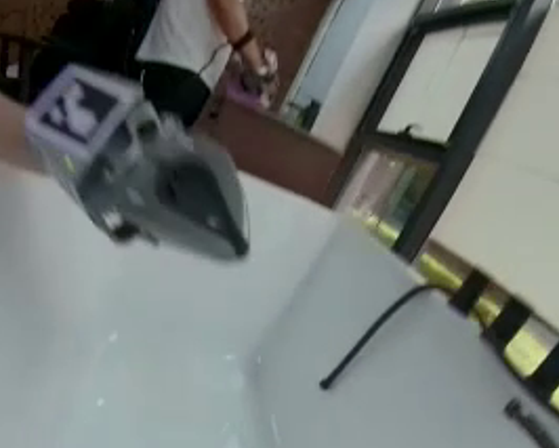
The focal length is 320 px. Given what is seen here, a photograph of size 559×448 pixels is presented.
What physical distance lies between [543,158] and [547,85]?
12.83 inches

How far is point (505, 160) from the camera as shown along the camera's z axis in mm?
1170

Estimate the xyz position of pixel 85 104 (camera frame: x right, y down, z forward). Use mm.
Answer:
(-152, -102, 239)

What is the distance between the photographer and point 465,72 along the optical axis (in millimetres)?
1509

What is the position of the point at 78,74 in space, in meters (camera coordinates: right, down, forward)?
(-0.164, -0.132, 0.246)

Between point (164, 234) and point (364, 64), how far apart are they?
2342mm

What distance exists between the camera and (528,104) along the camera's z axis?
1.120m

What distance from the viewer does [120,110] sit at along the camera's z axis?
245 mm

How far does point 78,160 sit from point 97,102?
0.052 m

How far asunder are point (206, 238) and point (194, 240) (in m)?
0.011

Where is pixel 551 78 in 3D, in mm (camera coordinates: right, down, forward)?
(1043, -650, 1035)

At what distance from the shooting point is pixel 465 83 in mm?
1496

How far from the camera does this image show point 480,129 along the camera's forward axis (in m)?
1.298

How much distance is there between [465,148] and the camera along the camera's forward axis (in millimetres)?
1328

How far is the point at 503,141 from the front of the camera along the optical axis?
1.201 m

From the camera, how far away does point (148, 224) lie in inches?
10.05
